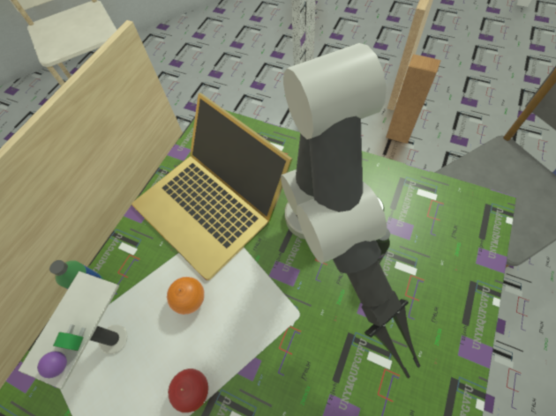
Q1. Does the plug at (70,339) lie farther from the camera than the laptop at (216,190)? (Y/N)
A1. N

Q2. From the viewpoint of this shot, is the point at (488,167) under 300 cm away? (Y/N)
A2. Y

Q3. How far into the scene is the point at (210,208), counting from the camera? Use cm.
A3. 90.9

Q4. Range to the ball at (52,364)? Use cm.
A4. 56.5

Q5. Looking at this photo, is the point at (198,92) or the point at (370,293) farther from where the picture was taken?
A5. point at (198,92)

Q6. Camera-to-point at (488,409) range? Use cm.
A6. 139.2

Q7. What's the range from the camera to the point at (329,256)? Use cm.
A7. 50.4

